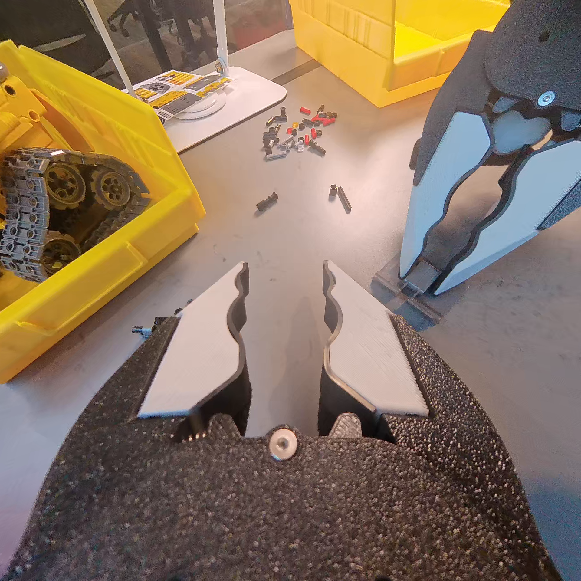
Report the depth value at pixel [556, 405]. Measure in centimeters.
Approx. 14.1 cm
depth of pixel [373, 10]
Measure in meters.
Approx. 0.250 m
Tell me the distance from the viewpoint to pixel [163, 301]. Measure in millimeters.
Approx. 203 mm
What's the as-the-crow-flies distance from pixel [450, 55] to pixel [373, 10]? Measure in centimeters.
Approx. 9.9 cm
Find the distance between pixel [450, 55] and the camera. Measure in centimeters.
Approx. 27.2 cm
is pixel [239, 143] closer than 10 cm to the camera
No
